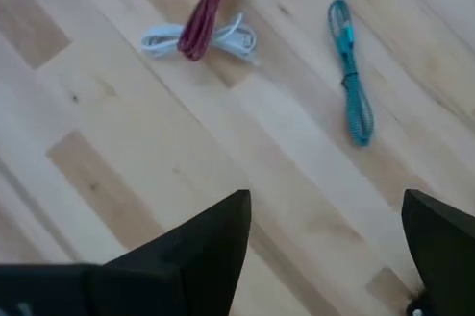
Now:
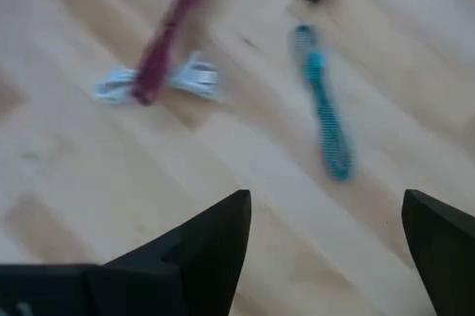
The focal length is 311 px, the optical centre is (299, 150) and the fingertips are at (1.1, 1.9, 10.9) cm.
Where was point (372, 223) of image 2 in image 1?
[384, 186]
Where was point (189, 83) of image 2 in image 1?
[231, 44]
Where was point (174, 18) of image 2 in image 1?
out of view
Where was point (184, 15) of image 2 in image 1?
out of view
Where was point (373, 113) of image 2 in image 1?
[394, 89]
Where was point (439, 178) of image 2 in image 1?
[446, 154]
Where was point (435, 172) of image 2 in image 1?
[442, 148]
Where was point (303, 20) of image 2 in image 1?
out of view
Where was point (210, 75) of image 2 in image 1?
[249, 38]
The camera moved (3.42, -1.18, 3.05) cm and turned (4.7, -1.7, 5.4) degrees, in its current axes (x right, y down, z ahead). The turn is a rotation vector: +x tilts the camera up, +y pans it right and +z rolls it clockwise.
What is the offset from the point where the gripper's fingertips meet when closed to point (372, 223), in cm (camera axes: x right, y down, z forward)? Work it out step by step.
Match in image 1: (384, 186)
Lens distortion: small
Corrected for the turn = (384, 186) rotated by (-4.7, 1.7, -5.4) degrees = (399, 204)
Shift in x = 399 − 372 = 27 px
Pixels from centre = 399 − 299 = 100 px
Depth = (focal length × move right − pixels from centre × move ahead) ÷ shift = (311 × 3.42 − 100 × 3.05) ÷ 27 = (1063.62 − 305) ÷ 27 = 758.62 ÷ 27 = 28.1 cm
Right of the camera = (x − centre x) × depth ÷ focal length = (372 − 299) × 28.1 ÷ 311 = 6.6 cm
Down from the camera = (y − centre y) × depth ÷ focal length = (223 − 150) × 28.1 ÷ 311 = 6.6 cm
Offset = (right, down, depth) − fingertips = (6.6, 6.6, 28.1) − (1.1, 1.9, 10.9) = (5.5, 4.7, 17.2) cm
Between the fingers? no
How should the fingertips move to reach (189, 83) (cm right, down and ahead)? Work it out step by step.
Match in image 1: (231, 44)
Lens distortion: small
Corrected for the turn = (231, 44) rotated by (-4.7, 1.7, -5.4) degrees = (234, 78)
Shift in x = 234 − 189 = 45 px
Pixels from centre = 234 − 299 = -65 px
Depth = (focal length × move right − pixels from centre × move ahead) ÷ shift = (311 × 3.42 − (-65) × 3.05) ÷ 45 = (1063.62 − (-198.25)) ÷ 45 = 1261.87 ÷ 45 = 28.0 cm
Right of the camera = (x − centre x) × depth ÷ focal length = (189 − 299) × 28.0 ÷ 311 = -9.9 cm
Down from the camera = (y − centre y) × depth ÷ focal length = (83 − 150) × 28.0 ÷ 311 = -6.0 cm
Offset = (right, down, depth) − fingertips = (-9.9, -6.0, 28.0) − (1.1, 1.9, 10.9) = (-11.0, -7.9, 17.1) cm
Between the fingers? no
